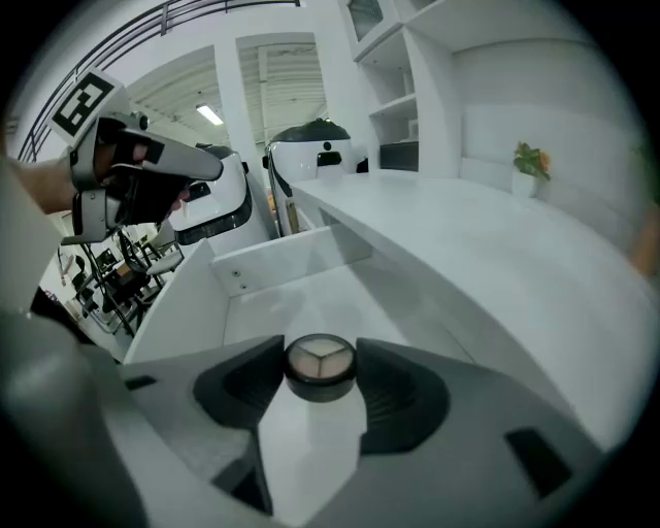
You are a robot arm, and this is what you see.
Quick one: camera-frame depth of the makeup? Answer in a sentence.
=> The camera sees the makeup at a depth of 8.9 centimeters.
